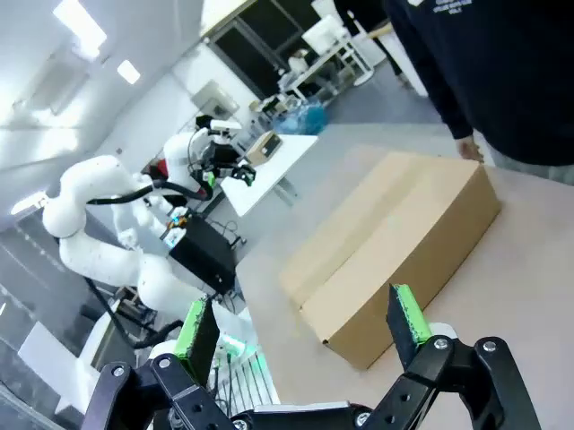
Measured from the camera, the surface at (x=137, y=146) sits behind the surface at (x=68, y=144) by 0.87 metres.
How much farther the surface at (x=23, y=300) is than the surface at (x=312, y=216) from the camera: 1.82 metres.
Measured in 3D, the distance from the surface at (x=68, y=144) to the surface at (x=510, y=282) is 5.25 metres.
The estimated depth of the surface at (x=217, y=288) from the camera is 2.63 metres.
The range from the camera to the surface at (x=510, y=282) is 0.38 metres.
